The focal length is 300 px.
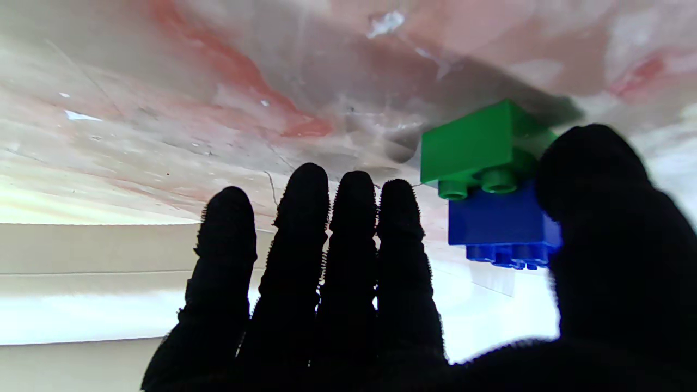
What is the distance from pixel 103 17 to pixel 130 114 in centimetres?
5.9

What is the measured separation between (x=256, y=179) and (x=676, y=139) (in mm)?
190

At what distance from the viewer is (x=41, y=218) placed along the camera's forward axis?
14.08 inches

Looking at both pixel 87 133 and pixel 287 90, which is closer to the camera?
pixel 287 90

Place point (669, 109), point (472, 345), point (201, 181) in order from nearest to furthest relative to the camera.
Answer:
point (669, 109), point (201, 181), point (472, 345)

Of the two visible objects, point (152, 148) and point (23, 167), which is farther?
point (23, 167)

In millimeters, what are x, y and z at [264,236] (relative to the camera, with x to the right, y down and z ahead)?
(-106, 58, 420)

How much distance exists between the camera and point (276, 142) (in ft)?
0.441

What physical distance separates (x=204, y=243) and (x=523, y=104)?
10.9 cm

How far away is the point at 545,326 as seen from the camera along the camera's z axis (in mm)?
600

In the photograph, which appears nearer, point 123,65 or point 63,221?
point 123,65

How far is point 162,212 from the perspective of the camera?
0.371 m

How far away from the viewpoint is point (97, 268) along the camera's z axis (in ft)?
1.171

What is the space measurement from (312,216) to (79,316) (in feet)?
1.291

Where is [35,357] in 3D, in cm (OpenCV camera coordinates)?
(-32.8, 17.7, 31.4)

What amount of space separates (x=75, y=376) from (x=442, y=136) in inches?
17.70

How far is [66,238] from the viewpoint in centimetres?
35.7

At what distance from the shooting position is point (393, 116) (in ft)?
0.333

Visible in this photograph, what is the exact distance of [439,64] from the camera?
0.077m

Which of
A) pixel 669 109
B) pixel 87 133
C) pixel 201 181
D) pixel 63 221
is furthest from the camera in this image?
pixel 63 221

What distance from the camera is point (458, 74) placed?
7.9 cm

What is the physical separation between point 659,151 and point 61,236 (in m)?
0.521

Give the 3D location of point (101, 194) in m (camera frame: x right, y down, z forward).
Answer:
(-0.254, 0.000, 0.315)
